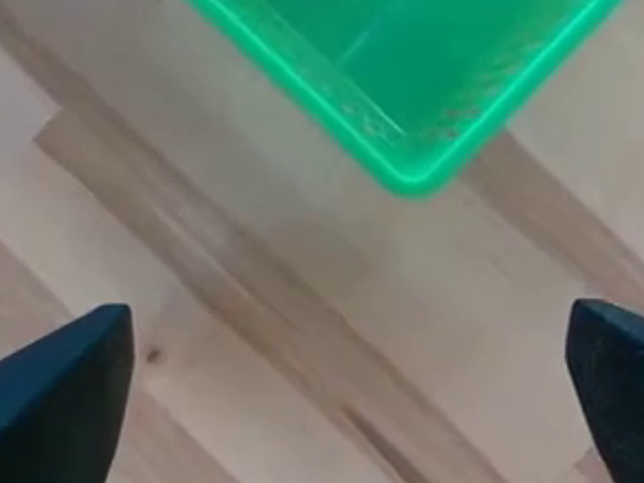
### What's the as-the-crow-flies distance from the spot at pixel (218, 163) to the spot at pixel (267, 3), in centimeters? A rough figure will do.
Roughly 5 cm.

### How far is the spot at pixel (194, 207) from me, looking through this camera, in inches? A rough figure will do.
Roughly 8 in from the viewpoint.

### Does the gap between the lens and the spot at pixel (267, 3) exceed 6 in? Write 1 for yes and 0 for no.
1

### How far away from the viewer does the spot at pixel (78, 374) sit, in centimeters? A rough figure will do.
That's 8 cm.

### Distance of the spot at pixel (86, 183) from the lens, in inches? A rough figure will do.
About 9 in.

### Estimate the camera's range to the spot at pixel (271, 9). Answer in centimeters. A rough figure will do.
I'd say 21 cm.

